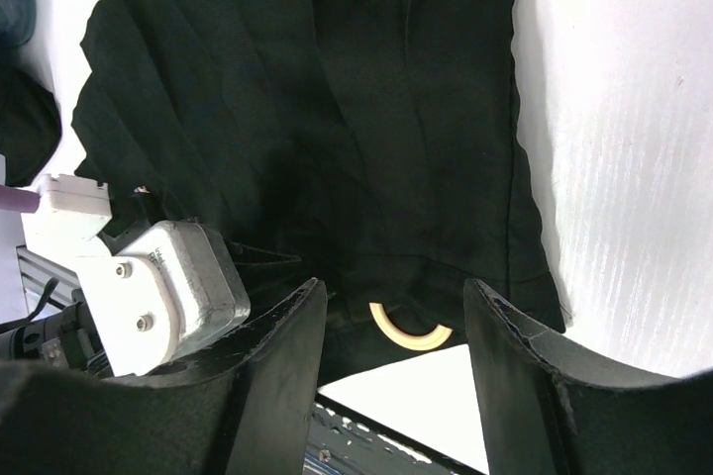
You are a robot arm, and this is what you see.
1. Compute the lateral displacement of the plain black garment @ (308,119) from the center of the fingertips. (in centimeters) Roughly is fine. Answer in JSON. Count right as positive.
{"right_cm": -5}
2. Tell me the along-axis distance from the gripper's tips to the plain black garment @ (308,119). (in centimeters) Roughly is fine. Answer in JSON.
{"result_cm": 15}
